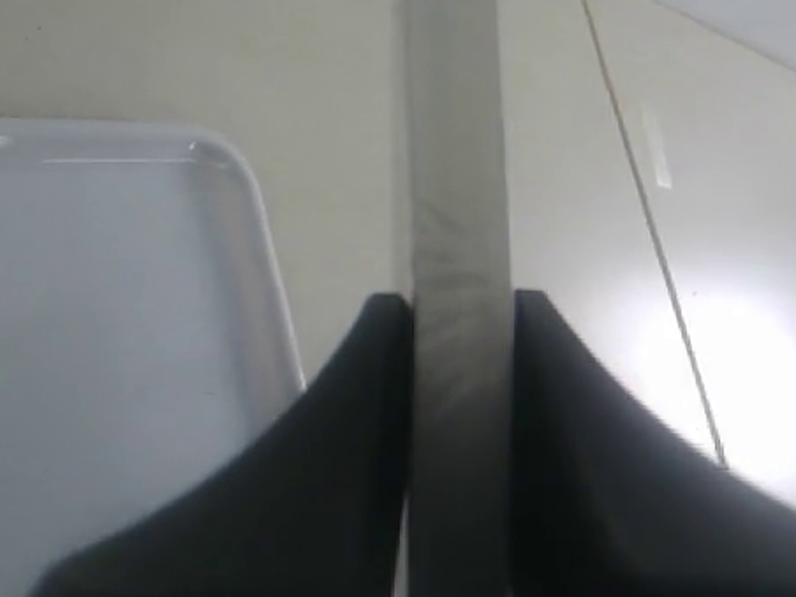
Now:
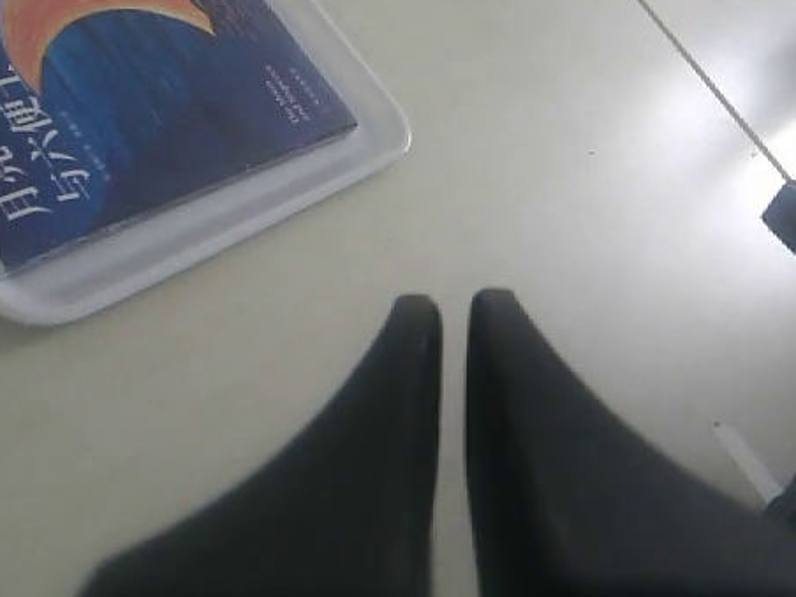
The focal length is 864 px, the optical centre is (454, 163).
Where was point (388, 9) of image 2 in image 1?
hidden
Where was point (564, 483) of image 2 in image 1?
on the gripper
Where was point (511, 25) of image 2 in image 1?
hidden
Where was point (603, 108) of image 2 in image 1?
hidden
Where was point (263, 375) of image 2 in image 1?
out of view
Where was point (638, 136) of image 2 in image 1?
hidden
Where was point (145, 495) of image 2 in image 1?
out of view
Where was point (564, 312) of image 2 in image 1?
out of view
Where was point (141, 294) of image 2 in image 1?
out of view
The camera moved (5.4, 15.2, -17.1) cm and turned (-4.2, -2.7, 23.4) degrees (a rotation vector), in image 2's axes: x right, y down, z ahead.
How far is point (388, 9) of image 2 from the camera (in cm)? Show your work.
Same point in image 1: hidden, so can't triangulate
Estimated depth ≈ 59.4 cm
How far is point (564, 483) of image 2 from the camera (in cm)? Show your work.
Same point in image 1: it moves with the camera, so can't triangulate
Estimated depth ≈ 7.0 cm
